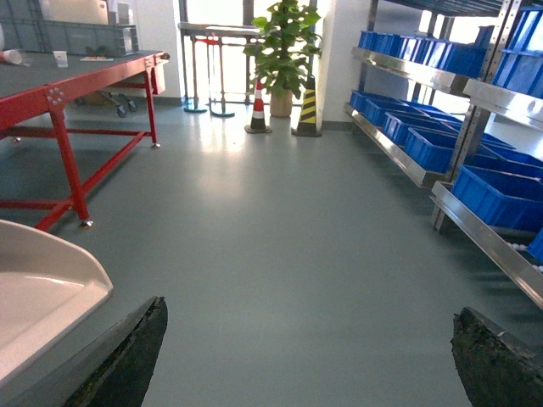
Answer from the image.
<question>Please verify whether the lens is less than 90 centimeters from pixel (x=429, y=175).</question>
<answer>No.</answer>
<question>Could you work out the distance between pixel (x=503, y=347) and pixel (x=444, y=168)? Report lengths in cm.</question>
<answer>Approx. 230.4 centimeters.</answer>
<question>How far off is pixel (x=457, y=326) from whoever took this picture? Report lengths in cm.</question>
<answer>Approx. 11.0 centimeters.</answer>
